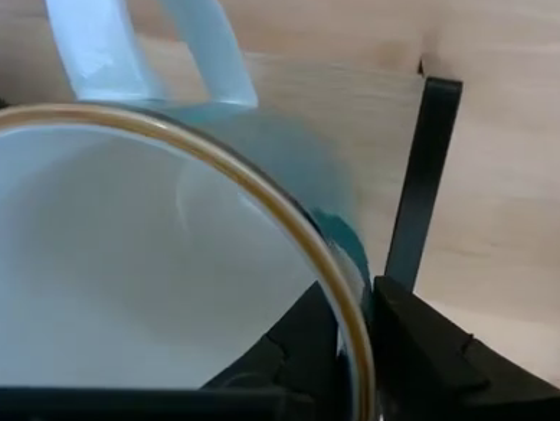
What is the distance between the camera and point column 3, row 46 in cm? About 39 centimeters
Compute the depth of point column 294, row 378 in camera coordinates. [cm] About 6 centimeters
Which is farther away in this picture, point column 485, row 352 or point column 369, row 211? Point column 369, row 211
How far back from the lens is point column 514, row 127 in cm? About 30 centimeters
